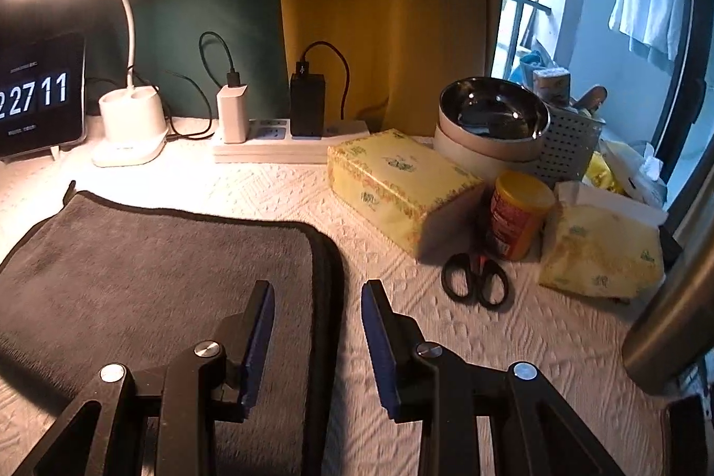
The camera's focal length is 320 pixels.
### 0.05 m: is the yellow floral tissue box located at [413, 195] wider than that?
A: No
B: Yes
B

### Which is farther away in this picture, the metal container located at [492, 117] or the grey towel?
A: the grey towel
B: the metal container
B

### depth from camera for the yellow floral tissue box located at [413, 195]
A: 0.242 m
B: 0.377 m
A

